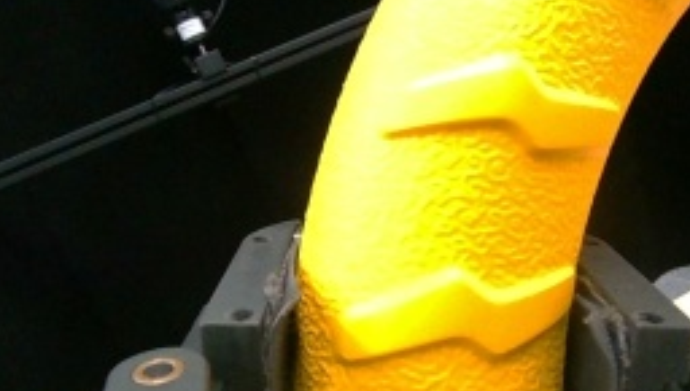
<question>Taking 10 centimeters as the threshold, is the spot at (481, 349) beyond it from the camera?</question>
<answer>Nope</answer>
<question>Guess how far the spot at (332, 316) is from the lens. Use centimetres. Answer in a sentence.</question>
<answer>In this image, the depth of the spot at (332, 316) is roughly 7.5 centimeters.</answer>
<question>The spot at (346, 52) — depth, in centimetres? Answer in a sentence.</question>
<answer>The picture puts the spot at (346, 52) at a depth of 116.4 centimeters.</answer>
<question>what is distance between the spot at (481, 349) and the spot at (405, 176)
Use centimetres. Answer in a sentence.</question>
<answer>A string stretched from the spot at (481, 349) to the spot at (405, 176) would measure 2.4 centimeters.</answer>
<question>Given the spot at (230, 82) and the spot at (214, 319), return the one farther from the camera. Answer in a sentence.</question>
<answer>Checking the spot at (230, 82) against the spot at (214, 319), the farther from the camera turns out to be the spot at (230, 82).</answer>
<question>Guess how far the spot at (405, 176) is from the lens. Use centimetres. Answer in a sentence.</question>
<answer>Along the camera's viewing axis, the spot at (405, 176) is 7.2 centimeters out.</answer>
<question>Give me the range from the camera to the spot at (4, 76). Use centimetres. Answer in a sentence.</question>
<answer>The z-distance from the camera to the spot at (4, 76) is 102.9 centimeters.</answer>
<question>distance the spot at (4, 76) and the spot at (346, 52)
Use centimetres. Answer in a sentence.</question>
<answer>The 3D distance between the spot at (4, 76) and the spot at (346, 52) comes to 60.2 centimeters.</answer>
